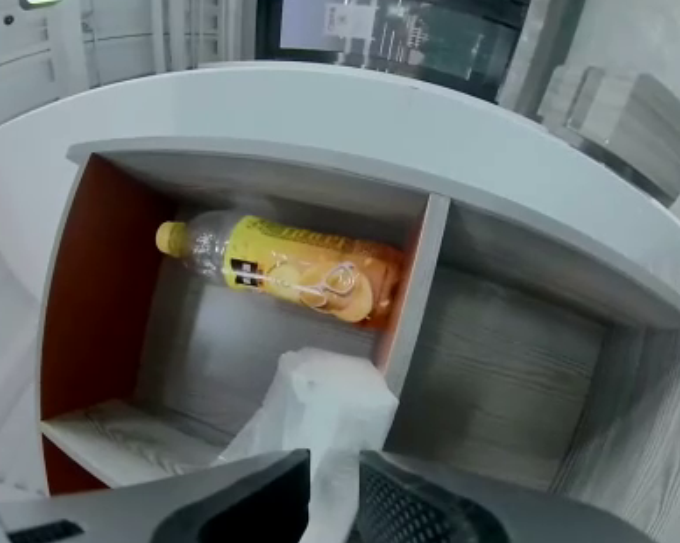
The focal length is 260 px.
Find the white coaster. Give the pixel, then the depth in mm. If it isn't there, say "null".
null
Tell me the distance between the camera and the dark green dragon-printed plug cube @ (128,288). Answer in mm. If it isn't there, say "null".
null
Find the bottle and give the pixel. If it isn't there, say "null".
(288,268)
